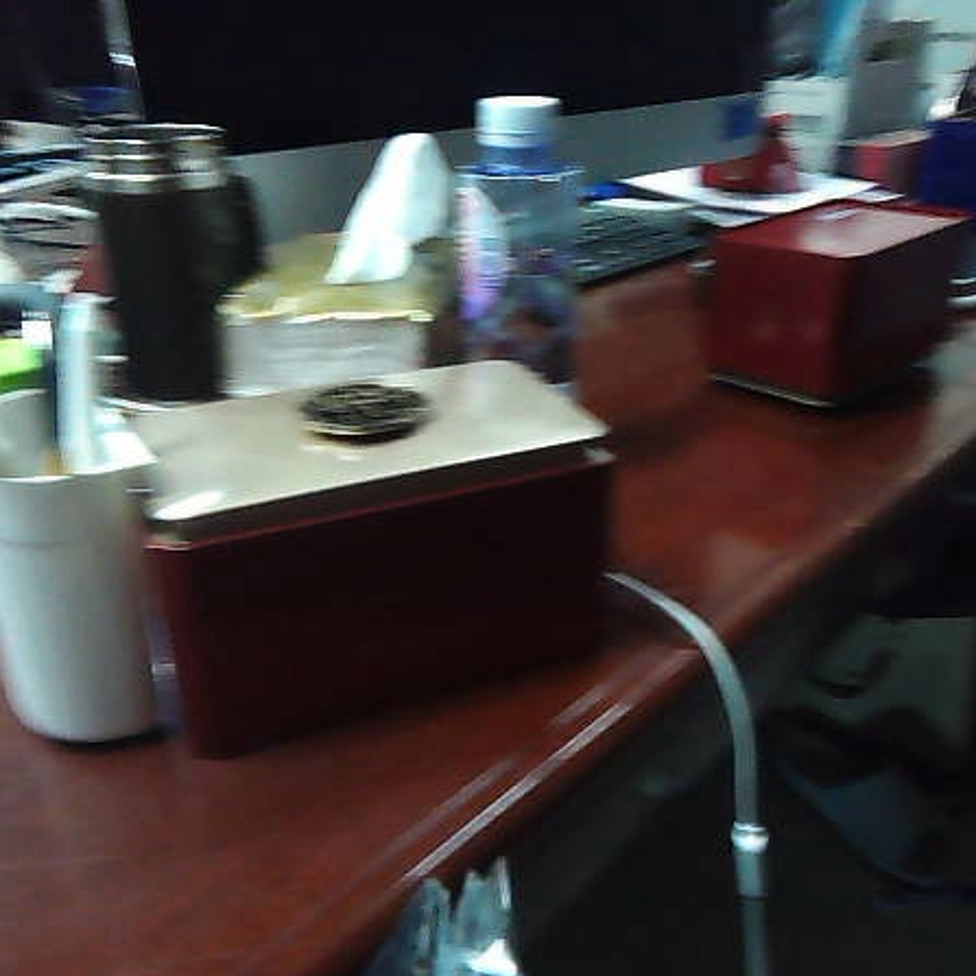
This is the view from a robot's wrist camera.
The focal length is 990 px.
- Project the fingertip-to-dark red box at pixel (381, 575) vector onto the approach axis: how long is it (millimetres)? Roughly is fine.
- Looks like 204 mm.
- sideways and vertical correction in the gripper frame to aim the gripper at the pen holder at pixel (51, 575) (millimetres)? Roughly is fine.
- Move the gripper 142 mm to the left and 91 mm down.
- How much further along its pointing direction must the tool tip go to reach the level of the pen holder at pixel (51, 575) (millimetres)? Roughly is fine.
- About 184 mm, forward only.
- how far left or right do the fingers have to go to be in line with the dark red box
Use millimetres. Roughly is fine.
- Looks like 46 mm to the left.
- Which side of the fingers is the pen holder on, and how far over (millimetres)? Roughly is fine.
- That's 142 mm to the left.
